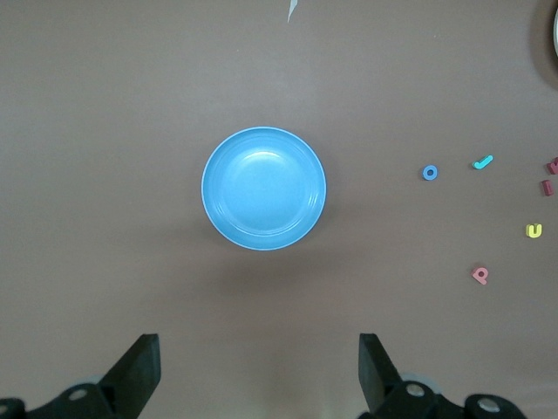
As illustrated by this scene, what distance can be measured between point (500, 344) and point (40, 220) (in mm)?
855

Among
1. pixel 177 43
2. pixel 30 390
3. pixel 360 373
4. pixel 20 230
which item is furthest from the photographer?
pixel 30 390

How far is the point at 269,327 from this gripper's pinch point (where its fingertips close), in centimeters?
46.8

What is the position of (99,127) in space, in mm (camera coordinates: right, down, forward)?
(-287, -135, 530)

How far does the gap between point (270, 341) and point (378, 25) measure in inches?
22.06

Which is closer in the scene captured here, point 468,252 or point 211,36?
point 211,36

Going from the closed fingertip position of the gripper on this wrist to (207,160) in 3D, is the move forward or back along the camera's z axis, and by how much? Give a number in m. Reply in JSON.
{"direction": "forward", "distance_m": 0.384}

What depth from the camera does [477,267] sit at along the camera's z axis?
1.992 ft

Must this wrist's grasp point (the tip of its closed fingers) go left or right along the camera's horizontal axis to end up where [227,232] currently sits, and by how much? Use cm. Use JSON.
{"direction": "left", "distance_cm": 7.9}

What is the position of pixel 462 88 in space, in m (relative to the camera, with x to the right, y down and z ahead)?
(0.294, -0.203, 0.545)

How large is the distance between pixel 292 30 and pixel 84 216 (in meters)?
0.449

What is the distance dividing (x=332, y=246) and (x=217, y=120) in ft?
0.934

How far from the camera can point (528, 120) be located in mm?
561

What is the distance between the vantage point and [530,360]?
25.59 inches

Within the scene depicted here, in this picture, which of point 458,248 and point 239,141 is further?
point 458,248

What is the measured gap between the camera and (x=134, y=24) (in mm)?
504

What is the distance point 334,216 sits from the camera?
577 mm

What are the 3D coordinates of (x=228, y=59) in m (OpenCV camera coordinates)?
(-0.082, -0.237, 0.520)

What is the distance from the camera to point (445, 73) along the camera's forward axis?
540 millimetres

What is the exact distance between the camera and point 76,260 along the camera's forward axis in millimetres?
569

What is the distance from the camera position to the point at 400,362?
0.638m

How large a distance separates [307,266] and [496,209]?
1.138ft

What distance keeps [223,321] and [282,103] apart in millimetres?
388

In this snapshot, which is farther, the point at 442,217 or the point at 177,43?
the point at 442,217

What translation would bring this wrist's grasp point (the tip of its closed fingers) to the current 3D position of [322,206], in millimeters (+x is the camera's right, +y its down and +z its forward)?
(76, -73, 384)

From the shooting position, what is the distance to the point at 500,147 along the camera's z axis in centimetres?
56.7

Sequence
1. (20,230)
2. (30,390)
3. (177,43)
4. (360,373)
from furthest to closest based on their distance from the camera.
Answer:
(30,390)
(20,230)
(177,43)
(360,373)
